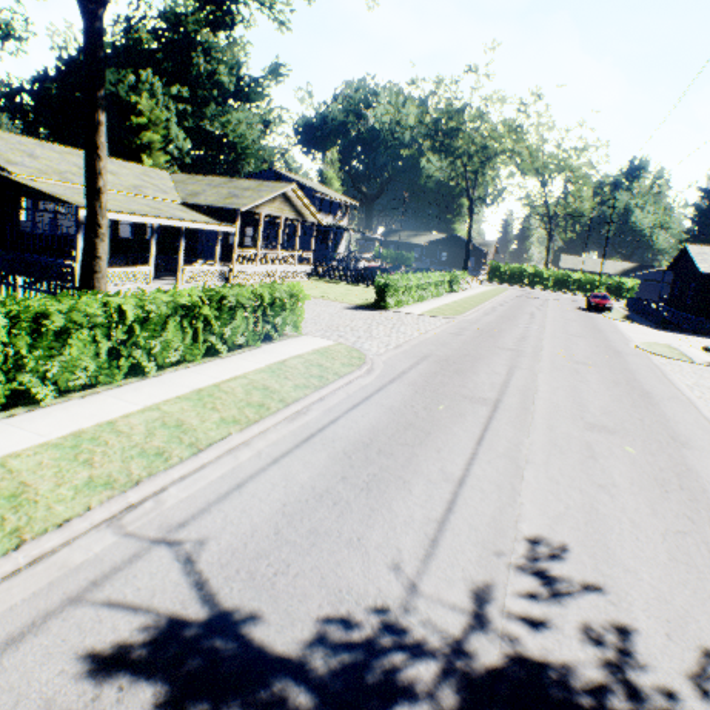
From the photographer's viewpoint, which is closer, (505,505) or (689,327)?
(505,505)

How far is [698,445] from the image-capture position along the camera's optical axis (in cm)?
1094

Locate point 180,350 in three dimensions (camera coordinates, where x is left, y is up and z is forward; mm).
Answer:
(3970, 160, 11442)

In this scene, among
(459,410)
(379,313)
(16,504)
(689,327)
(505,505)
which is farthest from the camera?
(689,327)

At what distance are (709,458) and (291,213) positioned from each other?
2932cm

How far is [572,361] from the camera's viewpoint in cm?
1882

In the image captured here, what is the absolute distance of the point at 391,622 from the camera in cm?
493

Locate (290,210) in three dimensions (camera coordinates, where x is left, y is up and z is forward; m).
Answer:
(4.52, 10.28, 33.90)

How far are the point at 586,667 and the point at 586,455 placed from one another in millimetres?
5568

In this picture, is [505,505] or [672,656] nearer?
[672,656]

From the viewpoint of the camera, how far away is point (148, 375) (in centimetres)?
1081

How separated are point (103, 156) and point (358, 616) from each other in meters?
13.0

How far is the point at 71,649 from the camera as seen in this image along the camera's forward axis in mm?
4290

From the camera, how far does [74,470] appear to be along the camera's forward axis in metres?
6.70

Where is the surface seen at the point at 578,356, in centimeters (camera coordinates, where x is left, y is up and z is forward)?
(-911, 1, 1993)

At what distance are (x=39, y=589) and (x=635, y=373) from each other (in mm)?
18637

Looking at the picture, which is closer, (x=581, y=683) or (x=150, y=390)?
(x=581, y=683)

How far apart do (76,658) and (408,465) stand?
5.11 metres

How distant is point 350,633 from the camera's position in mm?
4748

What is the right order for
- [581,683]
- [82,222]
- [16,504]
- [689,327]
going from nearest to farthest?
1. [581,683]
2. [16,504]
3. [82,222]
4. [689,327]

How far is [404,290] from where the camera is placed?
28261 mm

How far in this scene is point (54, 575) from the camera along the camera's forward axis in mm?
5054

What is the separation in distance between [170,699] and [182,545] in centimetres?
185
